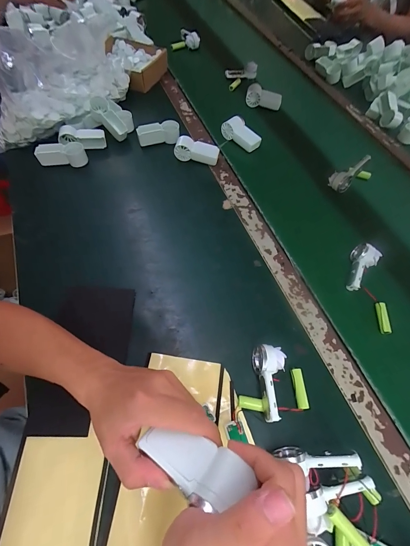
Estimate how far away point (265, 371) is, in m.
0.329
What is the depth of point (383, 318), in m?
0.417
